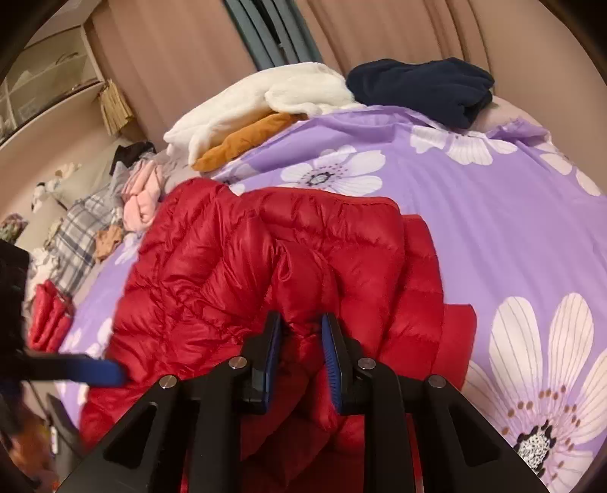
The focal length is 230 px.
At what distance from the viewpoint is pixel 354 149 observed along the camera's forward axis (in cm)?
43.1

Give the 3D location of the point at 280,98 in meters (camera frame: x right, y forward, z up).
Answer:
(-0.055, 0.467, 0.392)

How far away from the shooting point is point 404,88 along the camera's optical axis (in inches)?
13.10

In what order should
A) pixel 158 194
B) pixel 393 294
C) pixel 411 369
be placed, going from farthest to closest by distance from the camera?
pixel 158 194 → pixel 393 294 → pixel 411 369

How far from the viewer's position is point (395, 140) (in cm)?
39.4

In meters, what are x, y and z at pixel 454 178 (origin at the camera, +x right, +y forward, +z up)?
(0.208, 0.258, 0.112)

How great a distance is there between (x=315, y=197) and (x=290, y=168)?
1.178 ft

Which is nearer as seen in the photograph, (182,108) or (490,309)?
(490,309)

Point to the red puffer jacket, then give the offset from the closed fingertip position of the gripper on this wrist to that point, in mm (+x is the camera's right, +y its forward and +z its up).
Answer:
(235,265), offset (-37, -9, 33)

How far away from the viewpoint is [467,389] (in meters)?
0.11

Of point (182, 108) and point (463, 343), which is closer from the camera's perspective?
point (463, 343)

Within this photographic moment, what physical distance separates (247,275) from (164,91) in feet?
5.51

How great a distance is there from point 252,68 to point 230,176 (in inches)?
36.60

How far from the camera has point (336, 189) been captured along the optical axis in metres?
0.35

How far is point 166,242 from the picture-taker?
6.00 inches

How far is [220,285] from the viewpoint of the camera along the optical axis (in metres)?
0.12

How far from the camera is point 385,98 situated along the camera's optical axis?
0.38 metres

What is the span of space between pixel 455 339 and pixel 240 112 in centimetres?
61.5
